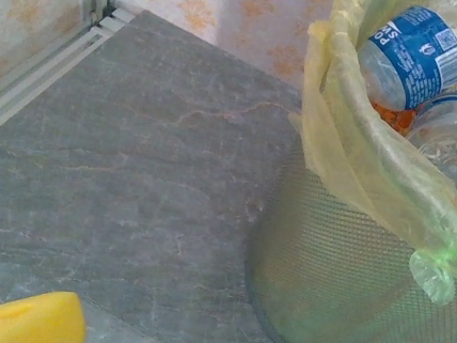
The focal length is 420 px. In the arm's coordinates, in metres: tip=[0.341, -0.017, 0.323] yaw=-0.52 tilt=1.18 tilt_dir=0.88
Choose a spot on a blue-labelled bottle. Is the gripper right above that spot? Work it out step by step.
Blue-labelled bottle: at (415, 56)
Where the gripper would land: below the picture
Error right in the picture ≈ 0.105 m
Error up in the picture ≈ 0.185 m
Picture right, in the arm's axes = (cos(yaw), sin(yaw)) = (cos(-0.52), sin(-0.52)) = (0.868, -0.497)
Picture up, in the arm's axes = (-sin(yaw), cos(yaw)) = (0.497, 0.868)
Move = error right × picture right + error up × picture up = 0.105 × (0.868, -0.497) + 0.185 × (0.497, 0.868) = (0.183, 0.108) m
Goal = tip + move = (0.341, -0.017) + (0.183, 0.108) = (0.524, 0.091) m
Distance to move = √(0.183² + 0.108²) = 0.212 m
Lined up (within 0.02 m)? 0.212 ≥ 0.02, so no
